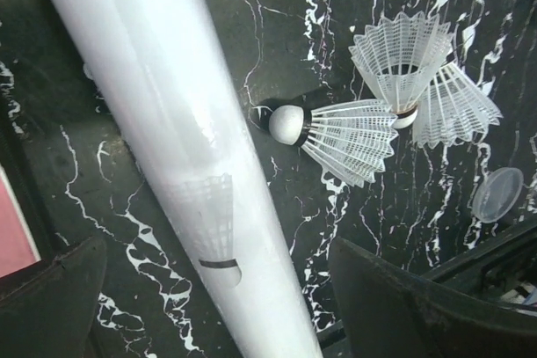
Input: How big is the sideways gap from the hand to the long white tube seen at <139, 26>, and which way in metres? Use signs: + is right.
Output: -0.033
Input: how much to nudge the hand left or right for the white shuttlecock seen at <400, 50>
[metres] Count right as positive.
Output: 0.133
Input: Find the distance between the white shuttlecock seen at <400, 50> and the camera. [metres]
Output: 0.279
